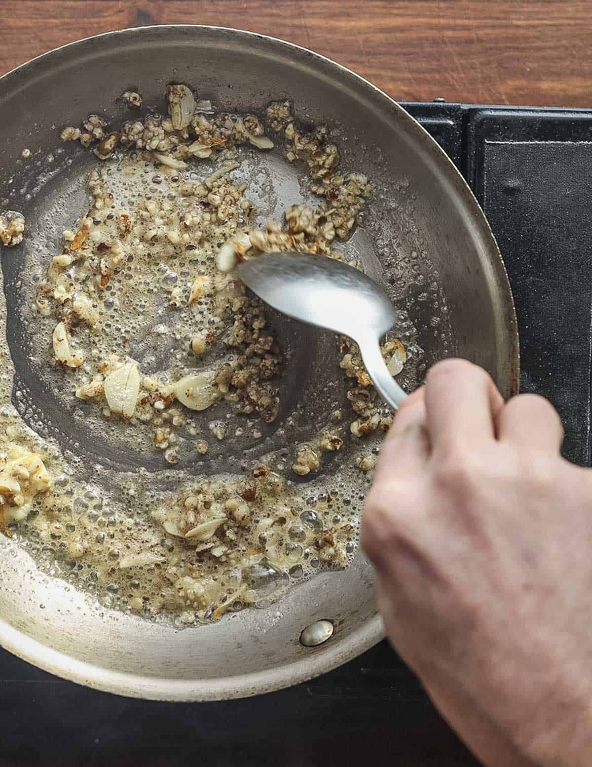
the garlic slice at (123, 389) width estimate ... 0.017 meters
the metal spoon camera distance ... 0.445 meters
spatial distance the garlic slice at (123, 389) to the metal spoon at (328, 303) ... 0.116 meters
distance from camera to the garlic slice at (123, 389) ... 0.489 meters
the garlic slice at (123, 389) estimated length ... 0.026 meters
